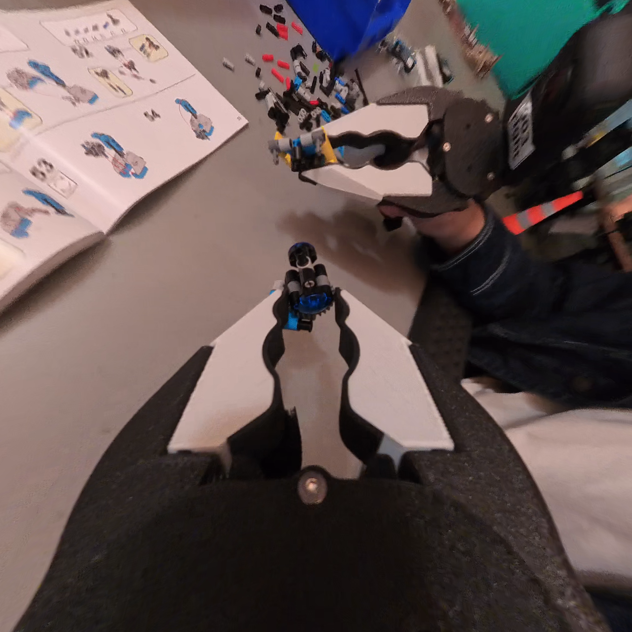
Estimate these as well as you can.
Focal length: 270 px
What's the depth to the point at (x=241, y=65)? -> 28.0 cm.
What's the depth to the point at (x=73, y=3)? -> 19.9 cm.
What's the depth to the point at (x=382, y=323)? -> 10.5 cm.
